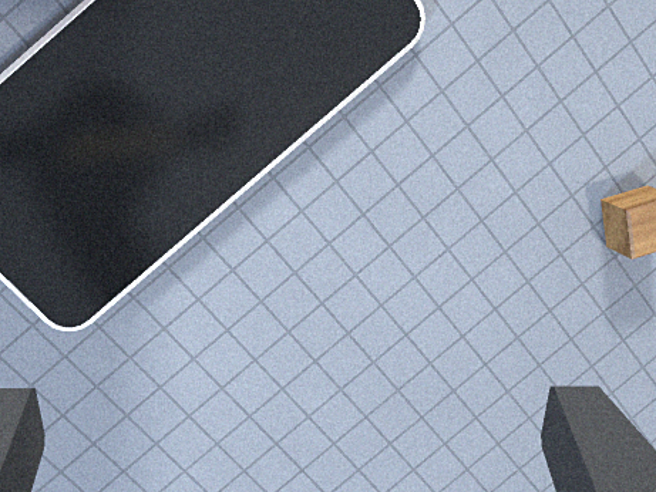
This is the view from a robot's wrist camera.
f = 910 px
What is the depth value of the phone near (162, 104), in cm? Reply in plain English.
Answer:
It's 28.1 centimetres away.
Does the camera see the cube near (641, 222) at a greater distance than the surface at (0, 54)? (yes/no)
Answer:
Yes
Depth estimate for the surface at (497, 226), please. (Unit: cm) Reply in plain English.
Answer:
It's 33.0 centimetres away.
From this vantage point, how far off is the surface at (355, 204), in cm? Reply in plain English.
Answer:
It's 31.4 centimetres away.
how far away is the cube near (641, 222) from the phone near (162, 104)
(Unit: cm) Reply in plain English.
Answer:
Around 16.8 centimetres.
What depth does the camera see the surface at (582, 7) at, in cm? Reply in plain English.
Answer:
31.5 centimetres.
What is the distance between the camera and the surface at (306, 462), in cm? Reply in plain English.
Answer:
Roughly 33.7 centimetres.
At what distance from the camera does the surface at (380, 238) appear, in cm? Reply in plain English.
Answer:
The depth is 32.0 centimetres.
